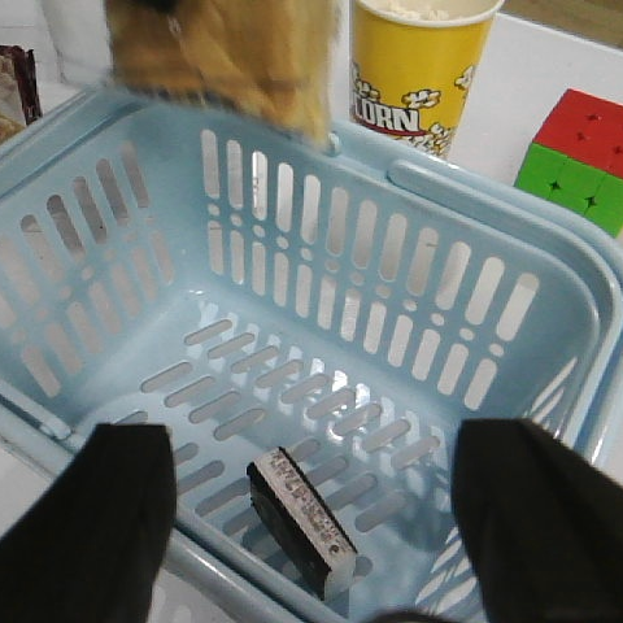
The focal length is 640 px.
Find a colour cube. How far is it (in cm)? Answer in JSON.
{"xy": [593, 155], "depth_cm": 48.0}
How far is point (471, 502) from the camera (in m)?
0.10
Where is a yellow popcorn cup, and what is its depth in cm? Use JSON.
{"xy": [414, 64], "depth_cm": 46.0}
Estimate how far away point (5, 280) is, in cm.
34.7
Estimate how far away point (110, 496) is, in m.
0.09
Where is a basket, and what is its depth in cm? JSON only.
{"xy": [149, 260], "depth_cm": 45.0}
